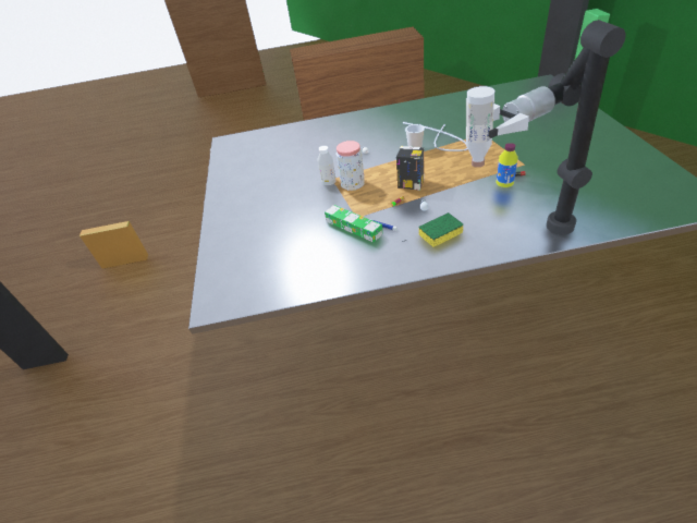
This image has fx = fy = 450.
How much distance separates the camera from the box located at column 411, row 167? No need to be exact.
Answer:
It's 143cm away.
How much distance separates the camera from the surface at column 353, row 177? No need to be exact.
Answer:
It's 149cm away.
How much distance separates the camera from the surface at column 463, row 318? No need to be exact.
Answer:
It's 207cm away.
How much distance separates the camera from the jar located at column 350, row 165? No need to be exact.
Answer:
It's 145cm away.
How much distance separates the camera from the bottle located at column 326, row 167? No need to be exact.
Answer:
It's 152cm away.
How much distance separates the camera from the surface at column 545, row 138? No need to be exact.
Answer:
It's 163cm away.
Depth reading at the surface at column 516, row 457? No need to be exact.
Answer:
Roughly 159cm.
